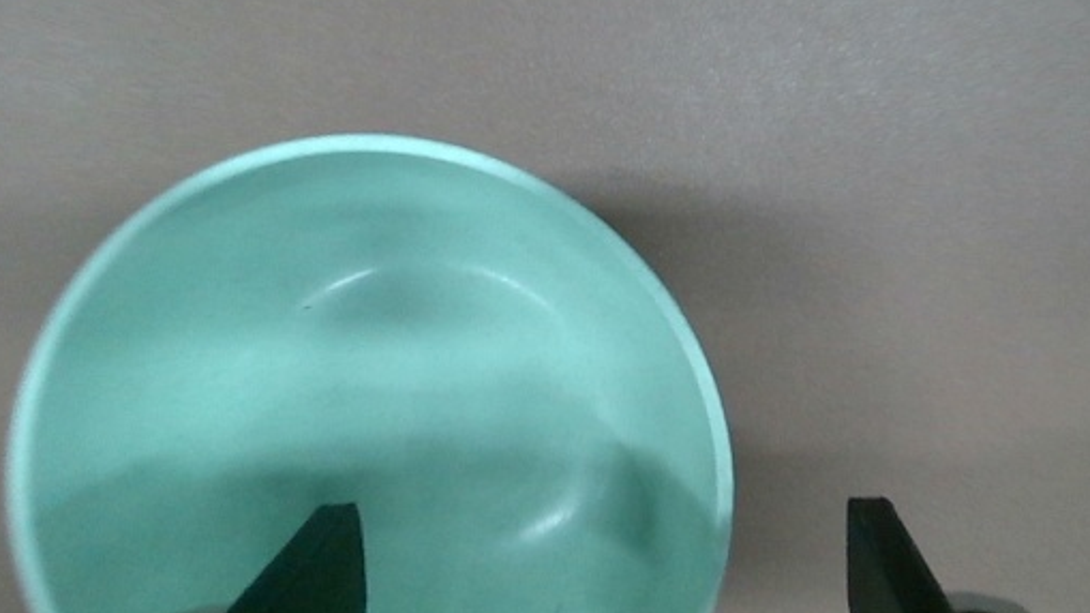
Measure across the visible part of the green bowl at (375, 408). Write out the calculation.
Physical size ≈ 14.0 cm
Opposite edges: (9, 430), (727, 430)
Size in the image = 727 - 9 = 718 px
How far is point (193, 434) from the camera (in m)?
0.184
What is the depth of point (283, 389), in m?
0.196
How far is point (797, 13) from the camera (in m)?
0.192
